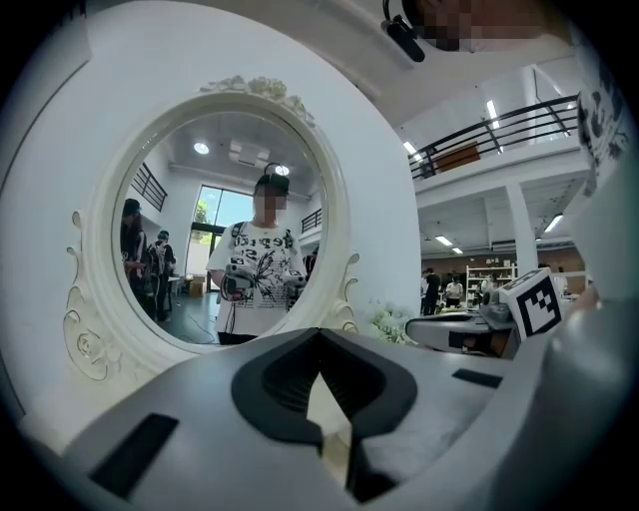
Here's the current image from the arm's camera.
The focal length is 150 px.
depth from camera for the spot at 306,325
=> It's 11.1 in away.
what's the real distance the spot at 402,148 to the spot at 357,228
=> It comes to 36.0 in.
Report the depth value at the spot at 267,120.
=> 12.1 in from the camera.
